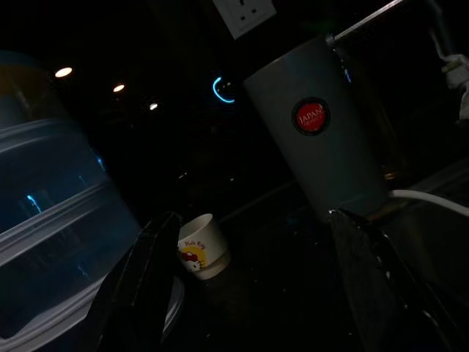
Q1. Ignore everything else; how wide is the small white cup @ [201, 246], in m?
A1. 0.078

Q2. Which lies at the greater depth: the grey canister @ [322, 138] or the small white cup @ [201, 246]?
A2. small white cup

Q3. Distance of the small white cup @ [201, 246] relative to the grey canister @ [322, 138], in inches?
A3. 9.7

